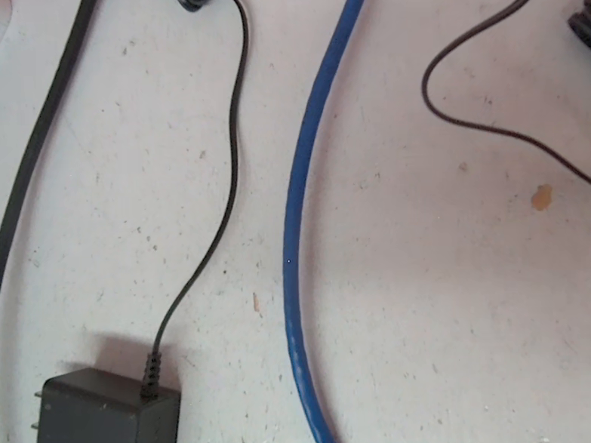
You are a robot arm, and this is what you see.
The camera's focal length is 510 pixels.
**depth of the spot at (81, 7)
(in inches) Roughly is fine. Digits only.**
9

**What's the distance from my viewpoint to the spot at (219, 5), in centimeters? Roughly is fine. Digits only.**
22

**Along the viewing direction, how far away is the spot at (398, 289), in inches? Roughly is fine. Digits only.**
7

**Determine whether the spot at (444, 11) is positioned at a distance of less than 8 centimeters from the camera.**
no

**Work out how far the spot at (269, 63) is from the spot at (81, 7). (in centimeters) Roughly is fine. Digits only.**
10

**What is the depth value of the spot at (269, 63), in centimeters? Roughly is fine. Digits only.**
20

